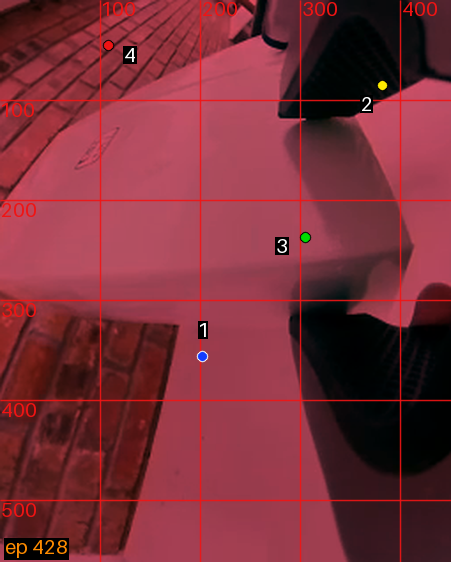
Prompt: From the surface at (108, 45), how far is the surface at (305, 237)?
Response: 88.6 cm

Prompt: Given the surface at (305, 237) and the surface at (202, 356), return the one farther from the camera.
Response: the surface at (202, 356)

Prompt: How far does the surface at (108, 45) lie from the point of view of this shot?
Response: 53.6 cm

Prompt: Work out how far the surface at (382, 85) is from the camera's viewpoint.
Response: 5.5 cm

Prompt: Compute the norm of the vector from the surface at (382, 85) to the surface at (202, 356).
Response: 38.4 cm

